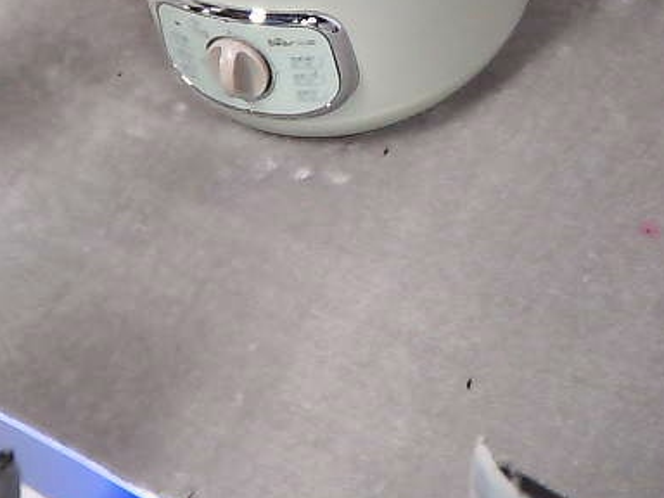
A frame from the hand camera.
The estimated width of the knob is 39 mm.
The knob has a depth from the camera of 432 mm.
